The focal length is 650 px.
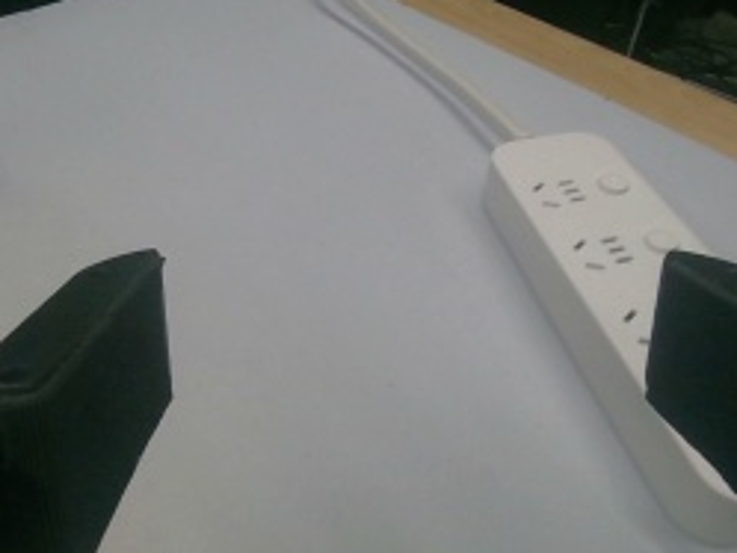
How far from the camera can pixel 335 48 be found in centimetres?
46.9

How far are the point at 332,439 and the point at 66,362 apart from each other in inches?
7.73

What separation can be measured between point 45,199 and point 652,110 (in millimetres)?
392

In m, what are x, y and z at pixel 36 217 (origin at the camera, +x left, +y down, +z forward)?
(0.179, -0.032, 0.336)

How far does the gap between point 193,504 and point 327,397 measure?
0.065 m

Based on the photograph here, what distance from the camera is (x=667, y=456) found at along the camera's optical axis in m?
0.230

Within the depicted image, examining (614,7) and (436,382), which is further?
(614,7)

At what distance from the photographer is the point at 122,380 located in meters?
0.078

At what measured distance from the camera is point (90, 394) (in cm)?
6.9

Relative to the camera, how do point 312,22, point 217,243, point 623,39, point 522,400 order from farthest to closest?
1. point 623,39
2. point 312,22
3. point 217,243
4. point 522,400

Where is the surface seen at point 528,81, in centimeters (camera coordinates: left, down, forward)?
(-10.8, -13.2, 43.4)

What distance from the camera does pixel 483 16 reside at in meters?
0.542

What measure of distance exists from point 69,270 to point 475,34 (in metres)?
0.371

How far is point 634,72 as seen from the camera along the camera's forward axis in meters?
0.482

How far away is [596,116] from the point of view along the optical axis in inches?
16.06

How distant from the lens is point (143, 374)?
0.084 m

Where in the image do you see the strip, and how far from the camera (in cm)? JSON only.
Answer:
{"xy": [602, 291], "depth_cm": 26.6}

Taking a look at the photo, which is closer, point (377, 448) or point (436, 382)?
point (377, 448)
